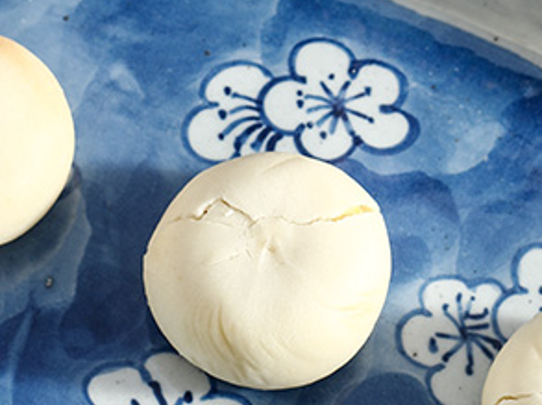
Distance from the spot at pixel (407, 289) to the pale yellow pastry bun at (269, 270)? Use a full sentence.
=> As the crow flies, the pale yellow pastry bun at (269, 270) to the spot at pixel (407, 289) is 4.1 cm.
In this picture, how far from the camera is the pale yellow pastry bun at (269, 270)? Use a full sentence.
=> The pale yellow pastry bun at (269, 270) lies at roughly 38.9 cm from the camera.
Estimate depth: the spot at pixel (293, 309). Use a full sentence.
=> The spot at pixel (293, 309) sits 38.3 cm from the camera.
Looking at this photo, what's the depth of the spot at pixel (407, 289)? Use a full sentence.
=> The distance from the camera to the spot at pixel (407, 289) comes out to 41.3 cm.
Is the spot at pixel (541, 143) less than 70 cm away from where the picture was taken?
=> yes
For this image, determine the depth of the spot at pixel (406, 309). Use a full sentence.
=> The spot at pixel (406, 309) appears at a camera distance of 41.0 cm.
